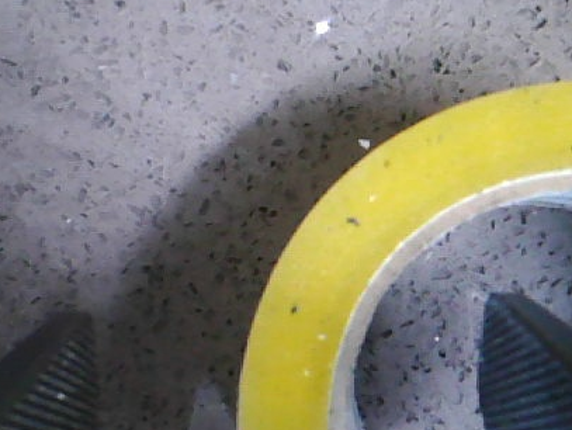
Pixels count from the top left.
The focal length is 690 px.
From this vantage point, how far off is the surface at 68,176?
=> Approx. 16.3 centimetres.
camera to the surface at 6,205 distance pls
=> Approx. 16.5 centimetres.
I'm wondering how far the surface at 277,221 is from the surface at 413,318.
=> Approx. 3.7 centimetres.
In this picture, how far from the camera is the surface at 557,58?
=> Approx. 15.0 centimetres.
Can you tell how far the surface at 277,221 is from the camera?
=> Approx. 15.7 centimetres.
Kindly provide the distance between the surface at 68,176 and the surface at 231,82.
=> Approx. 4.4 centimetres.
